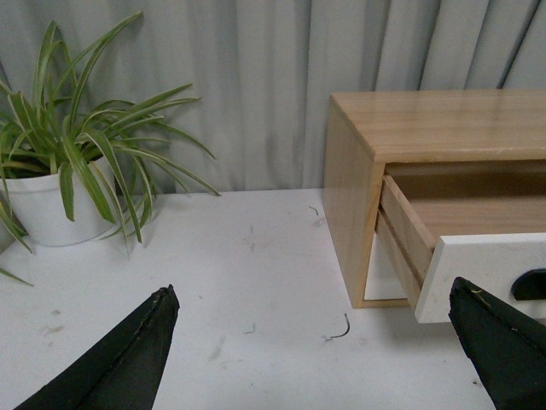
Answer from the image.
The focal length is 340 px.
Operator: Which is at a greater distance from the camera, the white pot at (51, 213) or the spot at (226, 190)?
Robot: The spot at (226, 190).
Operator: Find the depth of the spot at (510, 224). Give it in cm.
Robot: 36.0 centimetres.
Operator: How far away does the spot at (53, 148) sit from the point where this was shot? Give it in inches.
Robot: 19.9 inches.
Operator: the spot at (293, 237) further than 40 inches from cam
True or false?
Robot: False.
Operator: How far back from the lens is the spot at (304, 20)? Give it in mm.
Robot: 543 millimetres.
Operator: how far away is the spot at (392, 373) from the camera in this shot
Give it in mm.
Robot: 353 millimetres.
